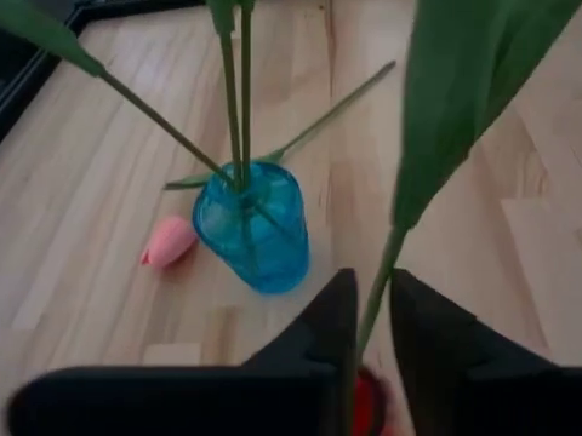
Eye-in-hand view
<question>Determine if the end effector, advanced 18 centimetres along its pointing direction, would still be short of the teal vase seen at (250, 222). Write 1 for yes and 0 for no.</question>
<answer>0</answer>
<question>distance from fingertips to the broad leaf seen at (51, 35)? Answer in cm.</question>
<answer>18.1 centimetres</answer>
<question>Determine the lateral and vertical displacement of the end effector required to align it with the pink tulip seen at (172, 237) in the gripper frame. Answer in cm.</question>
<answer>Left 14.8 centimetres / down 6.6 centimetres</answer>
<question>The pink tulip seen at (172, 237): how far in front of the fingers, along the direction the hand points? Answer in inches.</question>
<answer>7.8 inches</answer>
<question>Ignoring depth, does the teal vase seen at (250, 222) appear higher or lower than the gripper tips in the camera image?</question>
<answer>Higher</answer>
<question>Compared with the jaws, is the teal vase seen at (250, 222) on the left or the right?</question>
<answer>Left</answer>
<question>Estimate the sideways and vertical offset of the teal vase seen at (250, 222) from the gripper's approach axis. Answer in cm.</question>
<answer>Left 6.6 centimetres / down 2.8 centimetres</answer>
